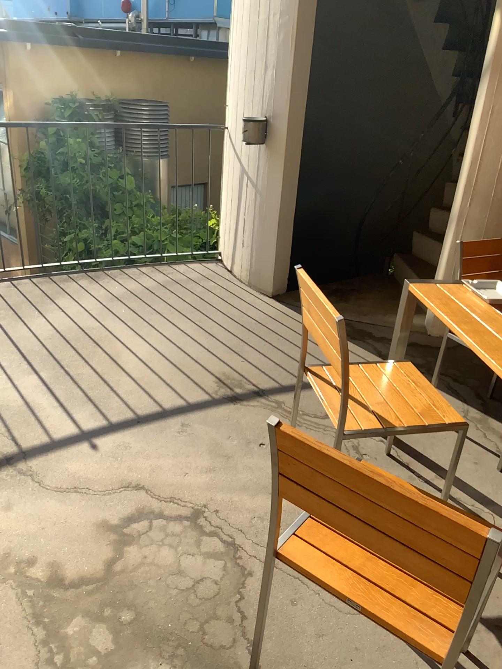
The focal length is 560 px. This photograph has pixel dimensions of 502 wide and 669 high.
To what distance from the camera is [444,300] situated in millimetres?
2090

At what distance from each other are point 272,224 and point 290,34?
113 centimetres

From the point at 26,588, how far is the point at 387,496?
1.25m

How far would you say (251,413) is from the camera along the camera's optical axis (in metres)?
2.63

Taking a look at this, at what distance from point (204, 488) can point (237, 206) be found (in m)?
2.50

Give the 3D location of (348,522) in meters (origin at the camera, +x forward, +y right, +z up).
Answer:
(1.11, 0.19, -0.38)

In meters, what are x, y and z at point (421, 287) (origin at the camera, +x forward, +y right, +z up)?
(2.18, 0.66, 0.18)

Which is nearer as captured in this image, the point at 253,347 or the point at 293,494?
the point at 293,494

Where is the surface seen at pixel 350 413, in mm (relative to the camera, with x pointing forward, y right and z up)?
(1884, 331, -271)

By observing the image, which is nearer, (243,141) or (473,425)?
(473,425)

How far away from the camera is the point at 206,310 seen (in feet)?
11.9

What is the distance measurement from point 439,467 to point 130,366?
1587 mm

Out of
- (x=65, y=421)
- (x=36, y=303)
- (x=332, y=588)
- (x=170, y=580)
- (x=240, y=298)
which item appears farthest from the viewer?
(x=240, y=298)

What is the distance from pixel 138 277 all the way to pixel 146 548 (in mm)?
2557

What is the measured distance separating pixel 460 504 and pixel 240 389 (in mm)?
1175

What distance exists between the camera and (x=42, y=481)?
2100 mm

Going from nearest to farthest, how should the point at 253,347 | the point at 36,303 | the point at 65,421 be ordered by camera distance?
the point at 65,421, the point at 253,347, the point at 36,303

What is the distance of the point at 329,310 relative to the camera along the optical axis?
1.98 m

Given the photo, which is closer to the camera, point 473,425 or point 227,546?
point 227,546

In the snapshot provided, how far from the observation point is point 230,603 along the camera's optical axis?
169cm

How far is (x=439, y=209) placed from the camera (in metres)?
4.47

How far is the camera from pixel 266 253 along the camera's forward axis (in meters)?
3.85

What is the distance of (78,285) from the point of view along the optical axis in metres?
3.89
